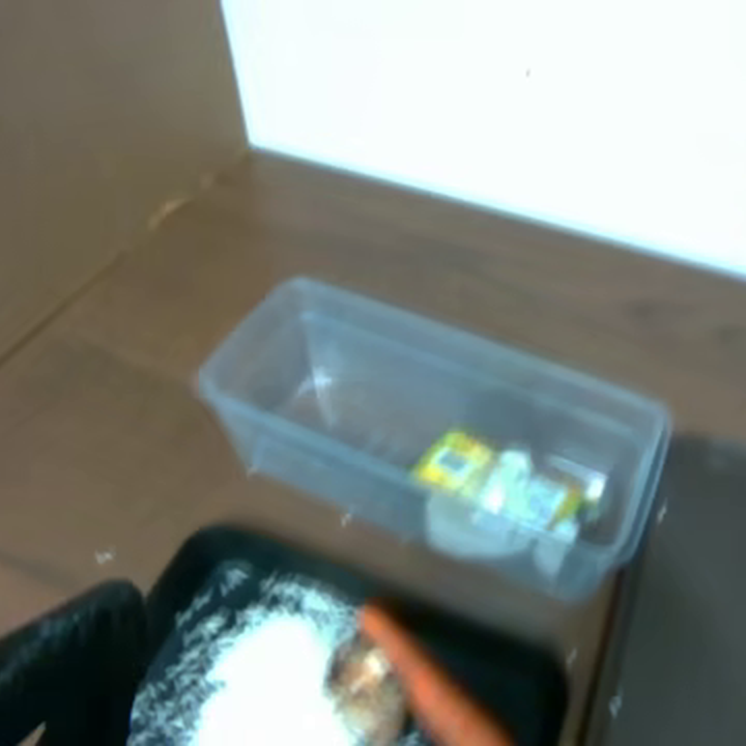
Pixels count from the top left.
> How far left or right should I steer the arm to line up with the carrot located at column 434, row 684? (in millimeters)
21 mm to the left
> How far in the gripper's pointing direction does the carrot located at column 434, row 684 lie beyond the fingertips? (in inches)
8.5 in
